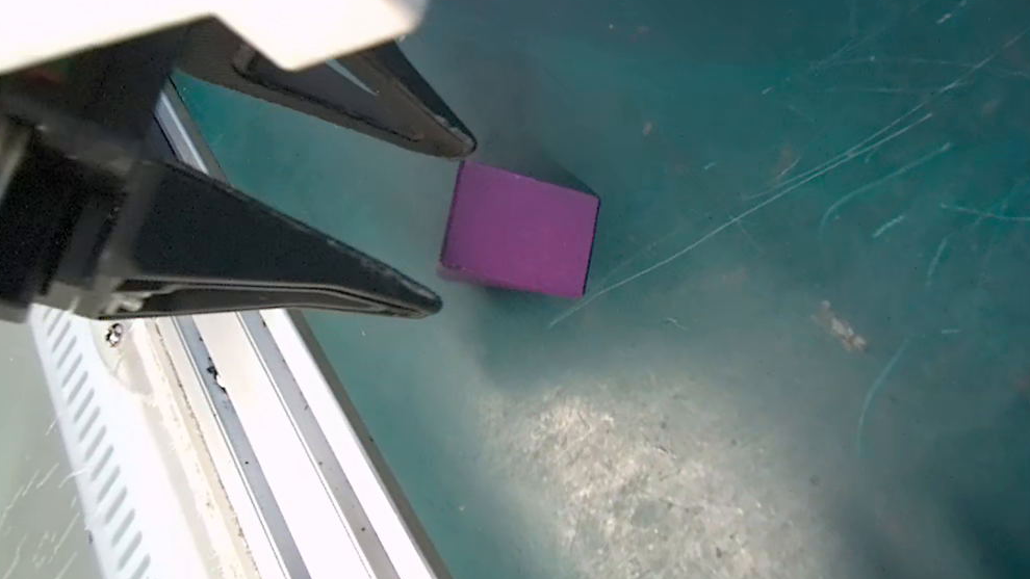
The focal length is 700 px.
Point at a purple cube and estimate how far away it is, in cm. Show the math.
Pixel: (521, 224)
Edge pixels: (448, 217), (591, 245)
Size in pixels = sqrt((591 - 448)^2 + (245 - 217)^2) = 146 px
Real size ≈ 4.1 cm
Depth = focal length * real size / size in pixels = 700 * 4.1 / 146 = 19.7 cm
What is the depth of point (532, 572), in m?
0.192
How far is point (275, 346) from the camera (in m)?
0.265
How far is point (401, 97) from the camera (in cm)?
18.4
